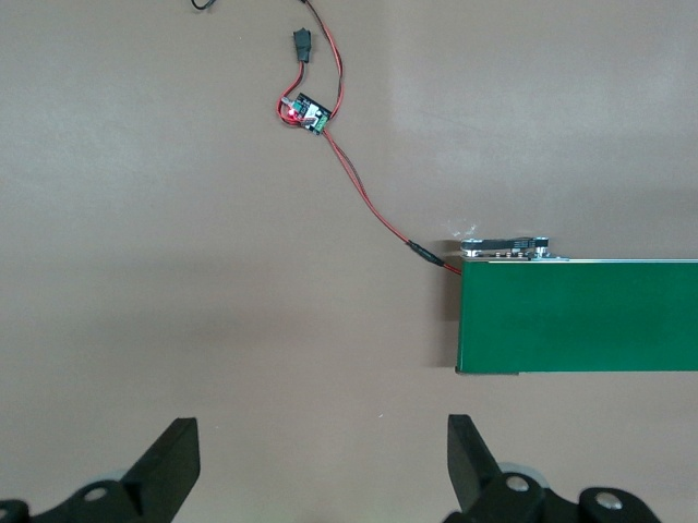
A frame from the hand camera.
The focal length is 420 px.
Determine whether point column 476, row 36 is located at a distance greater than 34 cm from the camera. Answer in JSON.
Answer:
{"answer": true}
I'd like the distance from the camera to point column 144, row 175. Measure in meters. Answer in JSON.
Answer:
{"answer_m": 0.575}
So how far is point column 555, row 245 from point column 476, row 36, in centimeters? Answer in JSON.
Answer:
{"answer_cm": 30.3}
